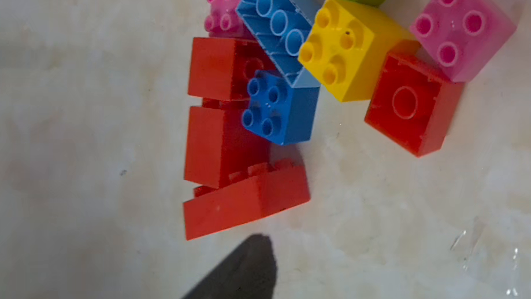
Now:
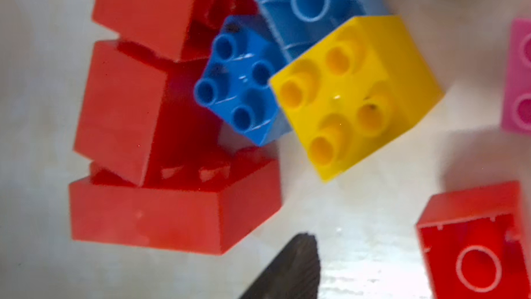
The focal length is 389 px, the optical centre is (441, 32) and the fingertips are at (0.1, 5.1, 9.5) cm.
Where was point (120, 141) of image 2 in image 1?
[205, 163]
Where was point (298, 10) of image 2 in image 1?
[287, 50]
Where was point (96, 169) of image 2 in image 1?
[197, 189]
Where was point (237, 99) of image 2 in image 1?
[264, 118]
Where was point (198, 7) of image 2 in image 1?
[237, 66]
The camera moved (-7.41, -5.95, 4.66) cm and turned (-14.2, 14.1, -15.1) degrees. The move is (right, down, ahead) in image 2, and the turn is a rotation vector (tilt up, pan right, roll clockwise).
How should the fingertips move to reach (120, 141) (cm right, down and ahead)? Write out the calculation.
Match in image 1: (205, 163)
Lens distortion: small
Corrected for the turn = (205, 163) rotated by (14.2, -14.1, 15.1) degrees = (41, -11)
Shift in y = -11 − 141 = -152 px
Pixels from centre = -11 − 32 = -43 px
Depth = (focal length × move down − pixels from centre × move ahead) ÷ shift = (389 × (-5.95) − (-43) × 4.66) ÷ (-152) = (-2314.55 − (-200.38)) ÷ (-152) = -2114.17 ÷ (-152) = 13.9 cm
Right of the camera ≈ -11.5 cm
Down from the camera ≈ 3.7 cm
Offset = (right, down, depth) − fingertips = (-11.5, 3.7, 13.9) − (0.1, 5.1, 9.5) = (-11.6, -1.4, 4.4) cm
Between the fingers? no
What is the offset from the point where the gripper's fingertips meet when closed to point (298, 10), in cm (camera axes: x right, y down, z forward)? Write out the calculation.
Match in image 1: (287, 50)
Lens distortion: small
Corrected for the turn = (287, 50) rotated by (14.2, -14.1, 15.1) degrees = (169, -115)
Shift in x = 169 − 298 = -129 px
Pixels from centre = 169 − 441 = -272 px
Depth = (focal length × move right − pixels from centre × move ahead) ÷ shift = (389 × (-7.41) − (-272) × 4.66) ÷ (-129) = (-2882.49 − (-1267.52)) ÷ (-129) = -1614.97 ÷ (-129) = 12.5 cm
Right of the camera = (x − centre x) × depth ÷ focal length = (298 − 441) × 12.5 ÷ 389 = -4.6 cm
Down from the camera = (y − centre y) × depth ÷ focal length = (10 − 32) × 12.5 ÷ 389 = -0.7 cm
Offset = (right, down, depth) − fingertips = (-4.6, -0.7, 12.5) − (0.1, 5.1, 9.5) = (-4.7, -5.8, 3.0) cm
Between the fingers? no
